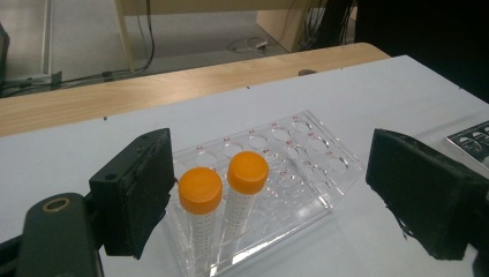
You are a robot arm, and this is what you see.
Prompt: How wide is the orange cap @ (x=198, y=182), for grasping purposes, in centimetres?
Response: 2 cm.

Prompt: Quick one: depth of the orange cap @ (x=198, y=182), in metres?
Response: 0.12 m.

